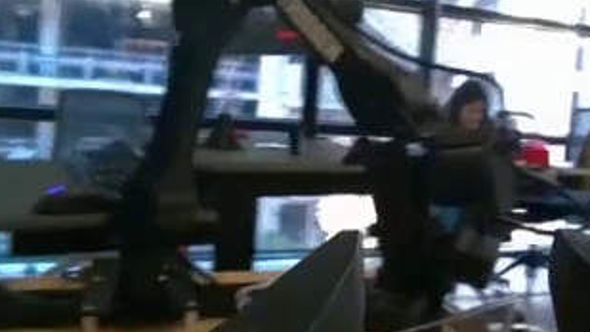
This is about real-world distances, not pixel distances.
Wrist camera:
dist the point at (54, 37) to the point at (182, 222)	292.1 cm
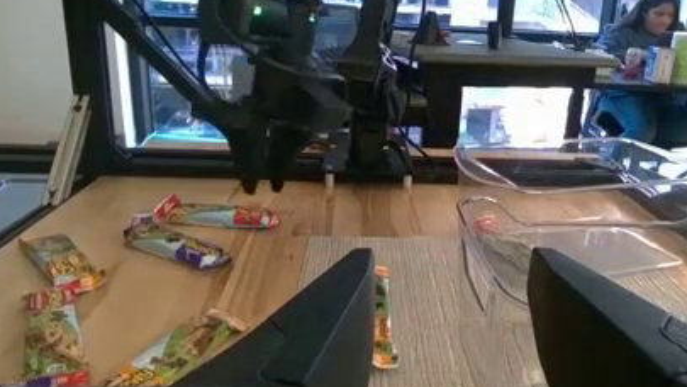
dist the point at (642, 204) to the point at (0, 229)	76.0 cm
